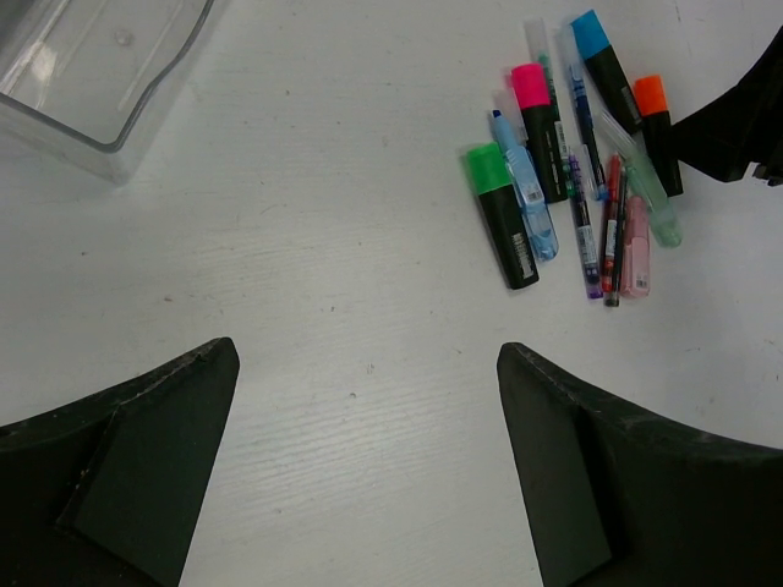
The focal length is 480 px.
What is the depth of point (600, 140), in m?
0.397
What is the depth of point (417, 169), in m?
0.331
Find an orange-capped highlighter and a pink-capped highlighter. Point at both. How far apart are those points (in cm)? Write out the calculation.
Orange-capped highlighter: pixel (649, 91), depth ~ 40.7 cm
Pink-capped highlighter: pixel (638, 225), depth ~ 39.3 cm
Difference in the image plane ~ 11.9 cm
Depth difference = 40.7 - 39.3 = 1.4 cm
Straight-line distance = sqrt(difference in the image plane**2 + depth difference**2) = sqrt(11.9**2 + 1.4**2) = 12.0 cm
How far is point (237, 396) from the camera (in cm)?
27.4
